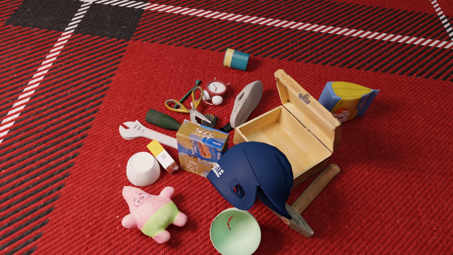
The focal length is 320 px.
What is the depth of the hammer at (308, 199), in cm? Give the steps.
Edges: (276, 215), (339, 166)
Real size across the view ≈ 27.0 cm
Size in the image = √((339 - 276)² + (215 - 166)²) = 80 px
Depth = focal length · real size / size in the image = 320 · 27.0 / 80 = 108.0 cm
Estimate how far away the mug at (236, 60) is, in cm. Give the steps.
Edges: (224, 56), (247, 62)
Real size across the view ≈ 11.0 cm
Size in the image = √((247 - 224)² + (62 - 56)²) = 24 px
Depth = focal length · real size / size in the image = 320 · 11.0 / 24 = 146.7 cm
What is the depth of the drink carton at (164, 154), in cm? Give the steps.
Edges: (150, 142), (174, 170)
Real size across the view ≈ 13.0 cm
Size in the image = √((174 - 150)² + (170 - 142)²) = 37 px
Depth = focal length · real size / size in the image = 320 · 13.0 / 37 = 112.4 cm
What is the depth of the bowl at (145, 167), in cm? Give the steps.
Edges: (143, 151), (143, 186)
Real size across the view ≈ 11.8 cm
Size in the image = 186 - 151 = 35 px
Depth = focal length · real size / size in the image = 320 · 11.8 / 35 = 107.9 cm
